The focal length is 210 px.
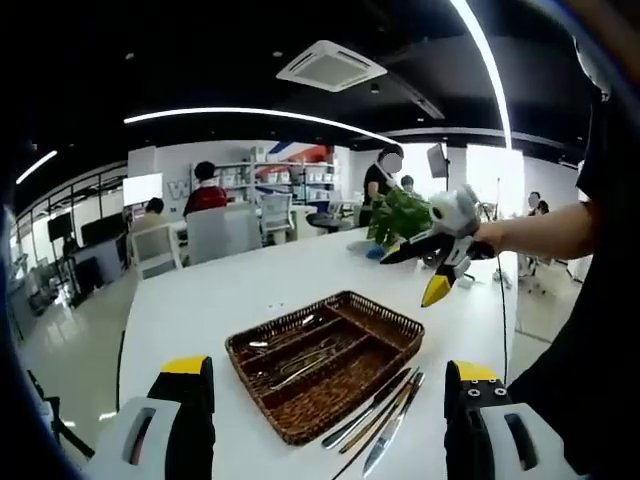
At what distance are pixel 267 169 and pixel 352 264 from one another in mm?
5244

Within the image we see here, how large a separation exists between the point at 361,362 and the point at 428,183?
5.462 meters

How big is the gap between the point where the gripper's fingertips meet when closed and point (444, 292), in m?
0.198

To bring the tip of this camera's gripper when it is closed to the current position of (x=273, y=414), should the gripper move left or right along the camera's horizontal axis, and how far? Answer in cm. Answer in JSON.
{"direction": "left", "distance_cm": 9.0}

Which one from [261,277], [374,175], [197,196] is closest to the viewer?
[261,277]

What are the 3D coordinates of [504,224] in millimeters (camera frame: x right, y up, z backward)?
(289, 57, -260)

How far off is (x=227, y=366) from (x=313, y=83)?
10.047ft

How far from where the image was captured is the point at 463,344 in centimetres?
39.8

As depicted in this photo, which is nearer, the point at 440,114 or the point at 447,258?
the point at 447,258

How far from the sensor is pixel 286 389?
11.13 inches

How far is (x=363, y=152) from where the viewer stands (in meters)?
6.256

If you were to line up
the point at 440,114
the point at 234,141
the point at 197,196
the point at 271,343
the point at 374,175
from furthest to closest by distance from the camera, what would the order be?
the point at 234,141, the point at 440,114, the point at 197,196, the point at 374,175, the point at 271,343

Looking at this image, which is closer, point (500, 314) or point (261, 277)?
point (500, 314)

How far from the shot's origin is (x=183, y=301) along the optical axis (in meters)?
0.578

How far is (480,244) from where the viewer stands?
26.4cm

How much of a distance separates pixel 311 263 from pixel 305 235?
259.6 cm

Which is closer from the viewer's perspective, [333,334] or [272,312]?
[333,334]

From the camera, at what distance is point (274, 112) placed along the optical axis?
10.595 ft

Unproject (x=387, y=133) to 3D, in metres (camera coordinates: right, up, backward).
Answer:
(1.501, 3.347, -4.759)

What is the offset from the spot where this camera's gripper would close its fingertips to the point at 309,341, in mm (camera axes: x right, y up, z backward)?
(-43, -121, -289)

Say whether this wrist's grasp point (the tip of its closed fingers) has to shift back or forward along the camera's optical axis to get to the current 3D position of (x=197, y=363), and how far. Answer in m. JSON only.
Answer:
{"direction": "back", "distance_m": 0.042}

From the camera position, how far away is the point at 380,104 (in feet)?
11.092

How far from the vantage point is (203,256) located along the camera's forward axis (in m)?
1.065

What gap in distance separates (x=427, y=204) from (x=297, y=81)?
2550mm

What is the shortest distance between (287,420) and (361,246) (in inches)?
39.28

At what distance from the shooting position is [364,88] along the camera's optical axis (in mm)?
2746

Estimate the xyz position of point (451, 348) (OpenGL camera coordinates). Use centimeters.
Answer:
(27.4, -20.4, -39.3)
